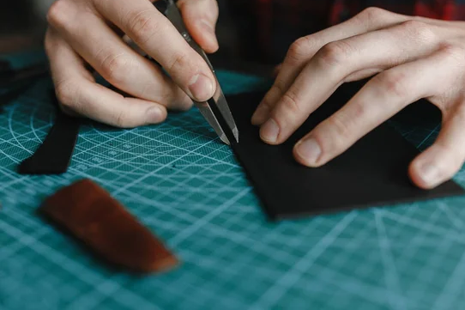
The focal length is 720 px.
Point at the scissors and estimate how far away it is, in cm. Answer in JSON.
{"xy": [173, 15], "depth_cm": 47.0}
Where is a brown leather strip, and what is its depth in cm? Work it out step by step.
Pixel: (107, 227)
Edges: (56, 193), (171, 267)
Size in pixels = √((171 − 56)² + (267 − 193)²) = 137 px
Actual size ≈ 6.5 cm
Depth = focal length × actual size ÷ size in pixels = 720 × 6.5 ÷ 137 = 34.2 cm
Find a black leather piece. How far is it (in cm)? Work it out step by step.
Pixel: (334, 178)
Edges: (234, 150), (464, 190)
Size in pixels = √((464 − 234)² + (190 − 150)²) = 233 px
Actual size ≈ 12.6 cm
Depth = focal length × actual size ÷ size in pixels = 720 × 12.6 ÷ 233 = 38.9 cm
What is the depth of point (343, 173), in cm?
39.0
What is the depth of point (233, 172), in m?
0.401
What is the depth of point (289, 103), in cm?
42.1
